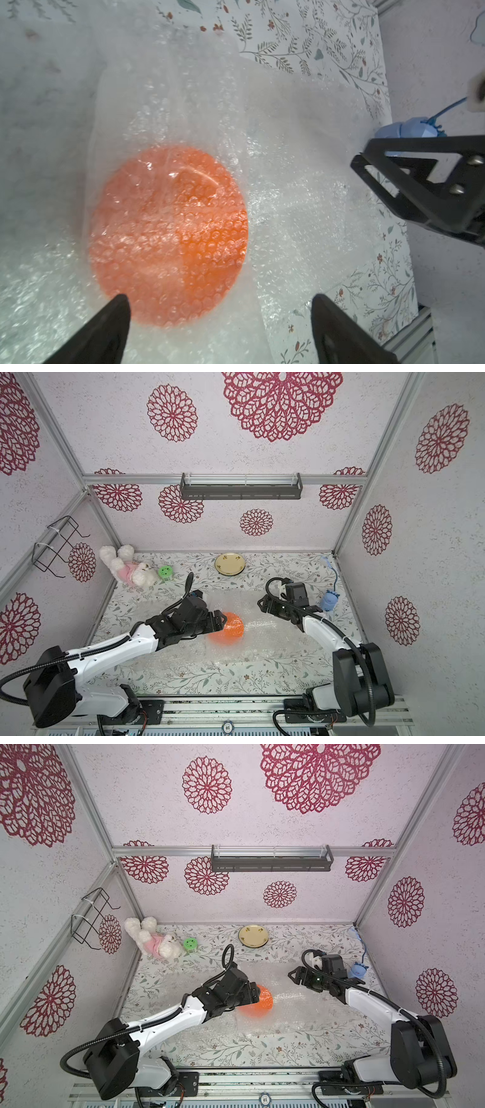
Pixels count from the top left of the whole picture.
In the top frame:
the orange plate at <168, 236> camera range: 19.4 cm
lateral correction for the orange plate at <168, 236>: Left
